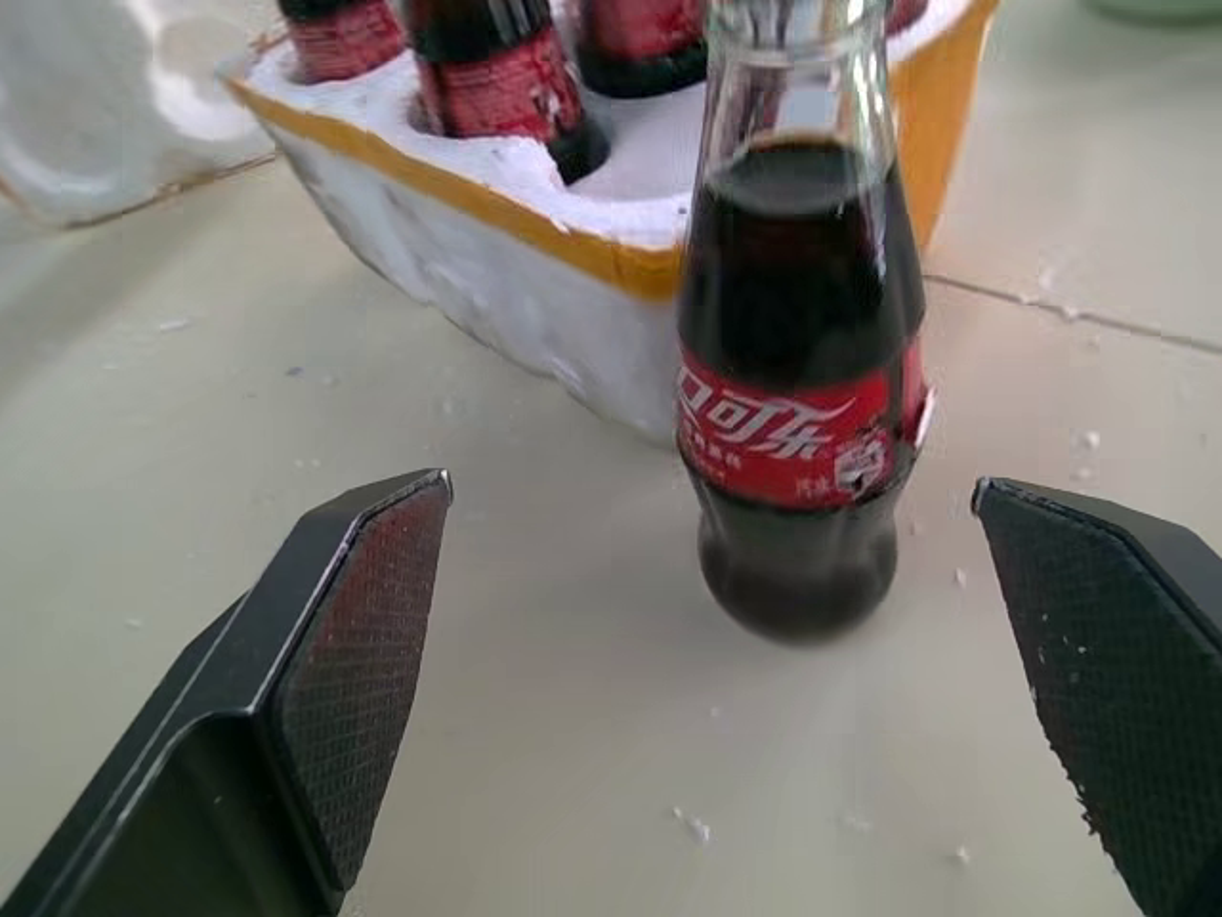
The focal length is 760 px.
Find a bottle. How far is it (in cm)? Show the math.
Location: (802, 411)
Opposite edges: (678, 320), (923, 320)
Apparent size = 923 - 678 = 245 px
True size ~ 4.9 cm
Distance = focal length * true size / apparent size = 760 * 4.9 / 245 = 15.2 cm
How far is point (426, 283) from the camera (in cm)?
30.8
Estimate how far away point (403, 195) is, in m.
0.257
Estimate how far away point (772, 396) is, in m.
0.146
